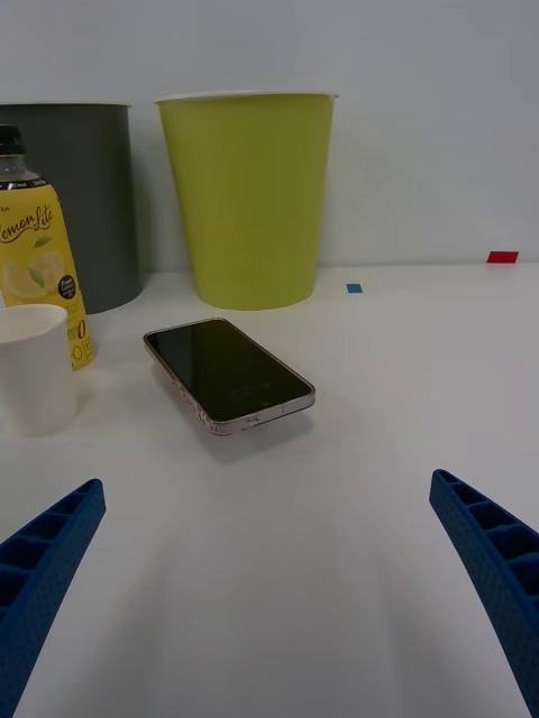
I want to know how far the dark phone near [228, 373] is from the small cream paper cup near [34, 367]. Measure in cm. 13.3 cm
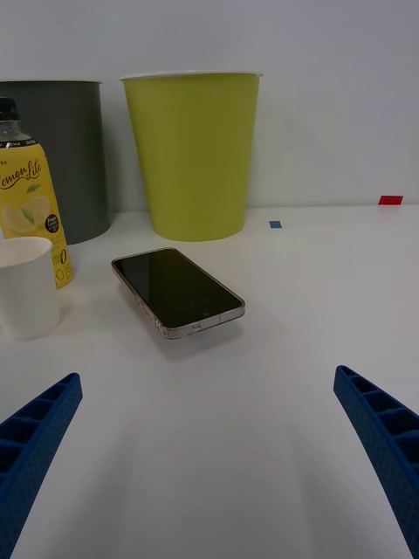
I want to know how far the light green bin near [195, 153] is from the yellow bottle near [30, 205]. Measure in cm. 22.4 cm
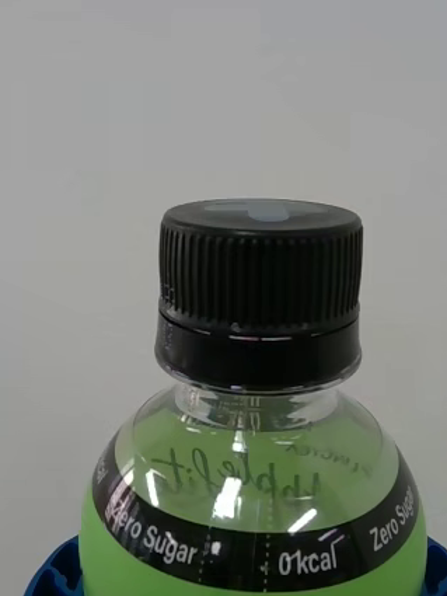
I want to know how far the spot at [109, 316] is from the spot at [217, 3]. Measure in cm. 14.2 cm
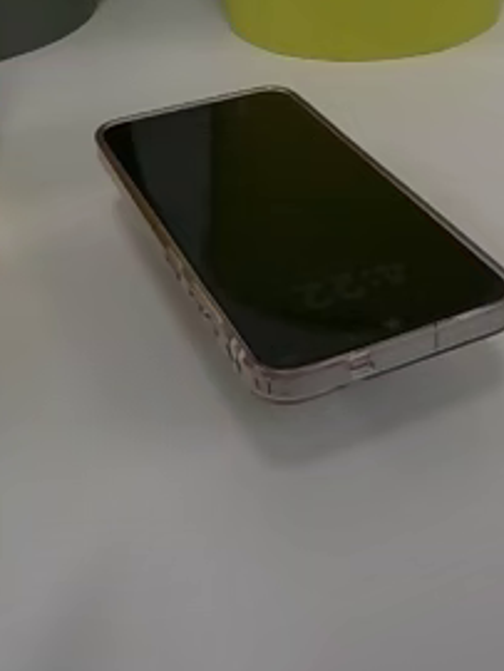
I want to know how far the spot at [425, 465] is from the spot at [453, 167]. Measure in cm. 16.5 cm
